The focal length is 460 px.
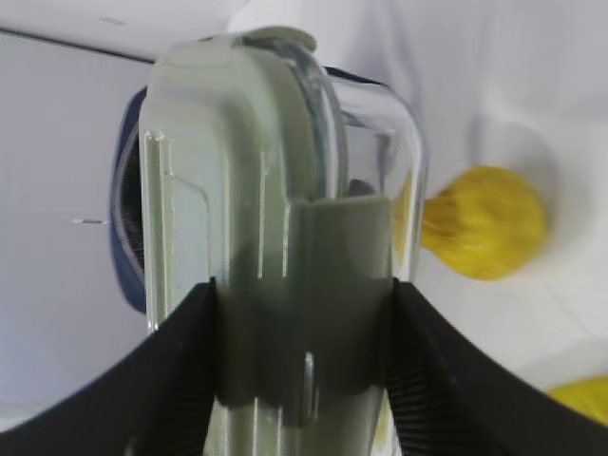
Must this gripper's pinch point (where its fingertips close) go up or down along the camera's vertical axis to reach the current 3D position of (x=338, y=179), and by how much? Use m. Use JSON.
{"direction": "up", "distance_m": 0.032}

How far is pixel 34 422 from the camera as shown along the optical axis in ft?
0.21

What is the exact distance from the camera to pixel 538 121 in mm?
305

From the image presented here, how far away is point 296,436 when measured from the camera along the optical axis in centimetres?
9.8

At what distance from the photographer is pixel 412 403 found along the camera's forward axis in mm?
90

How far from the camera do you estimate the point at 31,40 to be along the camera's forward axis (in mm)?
1009

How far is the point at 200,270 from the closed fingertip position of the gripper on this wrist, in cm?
2.9

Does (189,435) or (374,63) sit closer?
(189,435)

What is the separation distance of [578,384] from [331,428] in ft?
0.68

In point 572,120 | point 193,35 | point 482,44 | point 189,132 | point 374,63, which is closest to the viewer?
point 189,132

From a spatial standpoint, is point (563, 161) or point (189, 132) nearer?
point (189, 132)

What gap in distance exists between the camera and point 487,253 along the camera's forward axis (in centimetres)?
27.4

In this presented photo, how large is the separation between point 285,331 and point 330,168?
3.4cm

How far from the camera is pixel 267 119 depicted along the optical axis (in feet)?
0.31

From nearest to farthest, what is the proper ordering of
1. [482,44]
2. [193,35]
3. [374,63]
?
[482,44] < [374,63] < [193,35]

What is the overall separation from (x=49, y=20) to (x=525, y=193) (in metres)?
1.03

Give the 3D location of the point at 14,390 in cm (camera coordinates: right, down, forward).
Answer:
(-60.5, 37.5, 97.4)

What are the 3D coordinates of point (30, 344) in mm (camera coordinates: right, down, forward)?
(-581, 283, 992)

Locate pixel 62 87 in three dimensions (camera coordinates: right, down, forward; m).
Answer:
(-0.543, -0.273, 1.047)

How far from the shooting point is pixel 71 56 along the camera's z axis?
1056mm

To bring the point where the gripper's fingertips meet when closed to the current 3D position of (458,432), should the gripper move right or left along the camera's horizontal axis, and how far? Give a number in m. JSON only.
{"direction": "right", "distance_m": 0.022}

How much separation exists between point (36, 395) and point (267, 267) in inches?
44.65

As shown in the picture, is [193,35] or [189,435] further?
[193,35]

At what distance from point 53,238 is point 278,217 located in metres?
1.10

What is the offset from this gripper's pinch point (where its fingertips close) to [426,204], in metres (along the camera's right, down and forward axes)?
(0.076, -0.029, 0.169)

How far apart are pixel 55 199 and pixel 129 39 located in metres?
0.39

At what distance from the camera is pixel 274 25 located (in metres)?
0.69
